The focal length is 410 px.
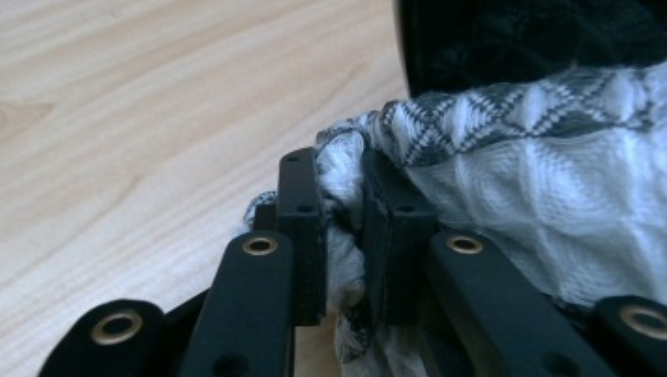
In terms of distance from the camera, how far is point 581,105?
7.9cm

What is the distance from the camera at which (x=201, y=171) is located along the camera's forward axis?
160 millimetres

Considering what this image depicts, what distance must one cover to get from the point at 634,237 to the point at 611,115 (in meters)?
0.022

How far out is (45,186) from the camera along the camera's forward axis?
15.5cm

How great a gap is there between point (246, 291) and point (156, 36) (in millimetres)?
188

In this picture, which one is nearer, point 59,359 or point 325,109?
point 59,359

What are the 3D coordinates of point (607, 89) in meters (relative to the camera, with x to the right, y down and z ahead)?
(0.051, -0.018, 0.078)

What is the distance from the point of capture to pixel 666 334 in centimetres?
5.9

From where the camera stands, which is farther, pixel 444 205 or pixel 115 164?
pixel 115 164

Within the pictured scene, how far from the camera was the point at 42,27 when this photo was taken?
208 mm

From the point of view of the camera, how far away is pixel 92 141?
16.7 centimetres

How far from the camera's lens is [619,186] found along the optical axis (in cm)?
7.4

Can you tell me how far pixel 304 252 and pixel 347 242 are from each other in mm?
21

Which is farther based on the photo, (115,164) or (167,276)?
(115,164)

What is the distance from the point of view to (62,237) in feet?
0.470

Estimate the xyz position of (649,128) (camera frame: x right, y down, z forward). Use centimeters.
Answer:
(5.5, -1.0, 7.4)

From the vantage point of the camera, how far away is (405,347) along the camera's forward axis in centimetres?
9.0

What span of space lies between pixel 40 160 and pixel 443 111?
16.2 centimetres

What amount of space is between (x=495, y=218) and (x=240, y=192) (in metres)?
0.098

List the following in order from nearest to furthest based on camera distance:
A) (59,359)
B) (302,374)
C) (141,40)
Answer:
(59,359) → (302,374) → (141,40)

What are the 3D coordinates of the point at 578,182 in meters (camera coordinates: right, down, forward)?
(0.044, -0.001, 0.077)

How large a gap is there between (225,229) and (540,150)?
0.106m

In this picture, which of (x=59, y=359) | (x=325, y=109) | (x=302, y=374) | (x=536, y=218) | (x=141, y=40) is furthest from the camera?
(x=141, y=40)
